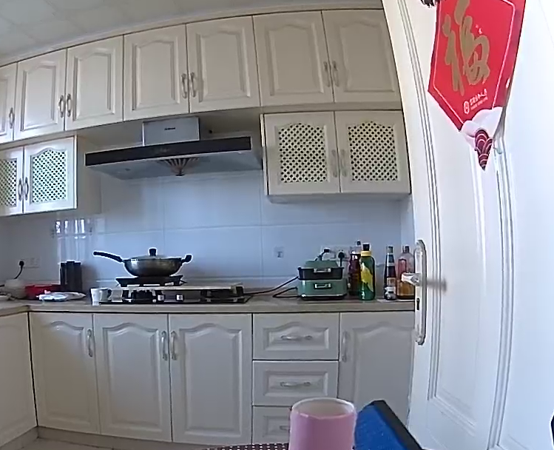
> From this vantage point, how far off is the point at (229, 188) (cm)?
Approximately 251.8 cm
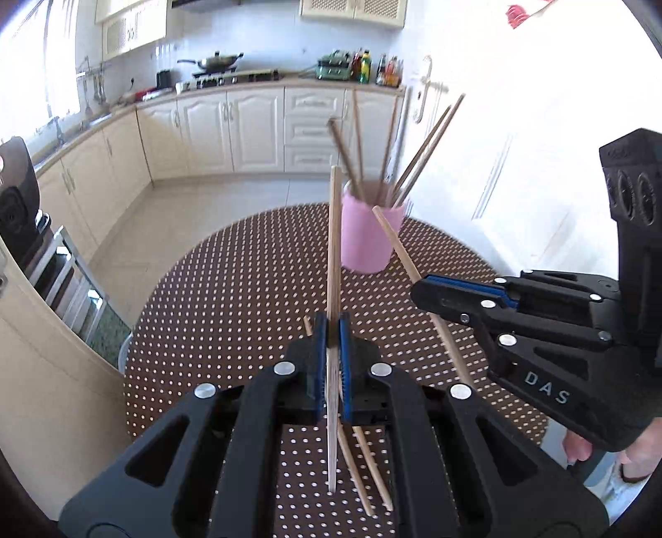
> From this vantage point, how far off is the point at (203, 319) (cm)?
Approximately 27.7 cm
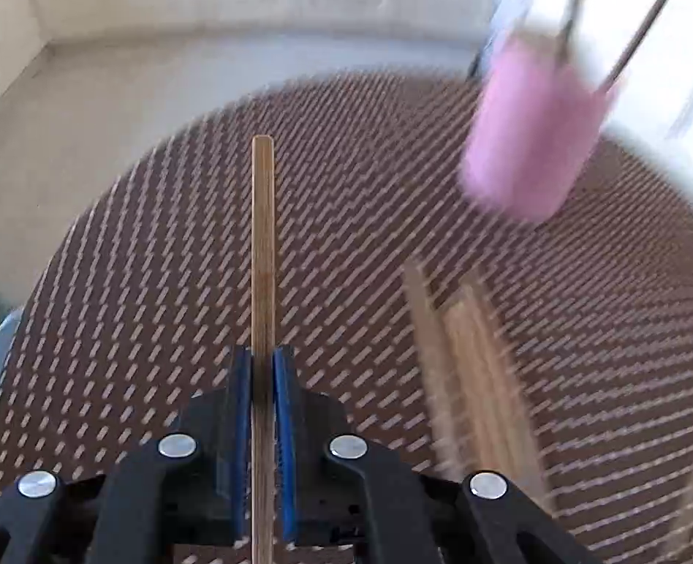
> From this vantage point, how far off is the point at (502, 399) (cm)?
Approximately 20.8 cm
